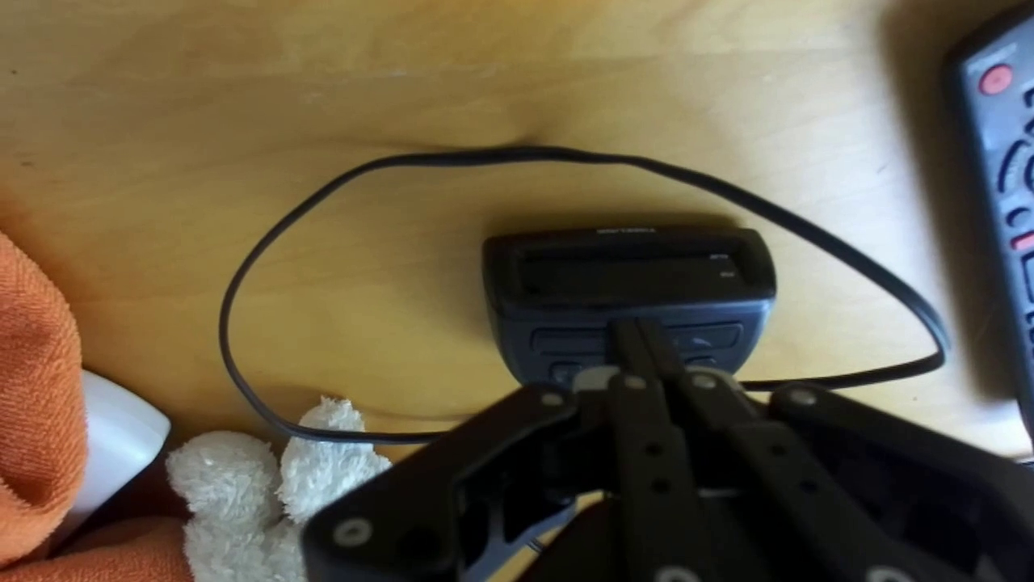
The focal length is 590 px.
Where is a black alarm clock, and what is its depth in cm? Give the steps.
Position in the image: (631, 280)
Endpoints: (489, 312), (776, 291)
Apparent size = sqrt((776 - 489)^2 + (312 - 291)^2) = 288 px
Real size: about 9.5 cm
Depth = focal length * real size / apparent size = 590 * 9.5 / 288 = 19.5 cm
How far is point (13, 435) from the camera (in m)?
0.200
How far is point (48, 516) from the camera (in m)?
0.195
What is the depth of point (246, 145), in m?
0.195
